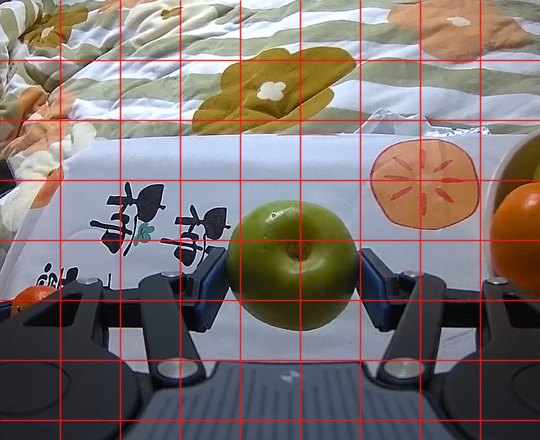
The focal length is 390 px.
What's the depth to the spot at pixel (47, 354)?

around 0.059 meters

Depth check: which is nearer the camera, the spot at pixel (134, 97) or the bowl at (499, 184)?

the bowl at (499, 184)

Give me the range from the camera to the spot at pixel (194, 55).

around 0.784 meters

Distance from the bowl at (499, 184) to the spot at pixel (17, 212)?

around 0.745 meters

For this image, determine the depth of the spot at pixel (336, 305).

around 0.124 meters

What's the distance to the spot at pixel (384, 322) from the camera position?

around 0.099 meters

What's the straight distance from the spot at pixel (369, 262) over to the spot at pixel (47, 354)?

around 0.095 meters

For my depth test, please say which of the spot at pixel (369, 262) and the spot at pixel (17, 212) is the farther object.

the spot at pixel (17, 212)

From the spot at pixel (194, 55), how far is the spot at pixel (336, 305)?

around 0.788 meters

